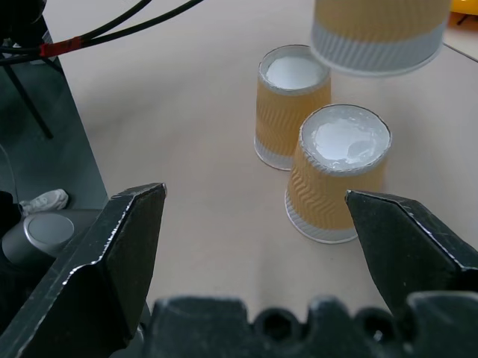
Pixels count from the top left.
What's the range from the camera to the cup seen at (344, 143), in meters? About 0.170 meters.
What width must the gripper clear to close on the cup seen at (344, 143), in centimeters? About 5.4 centimeters.
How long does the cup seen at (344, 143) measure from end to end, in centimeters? About 10.0 centimeters.
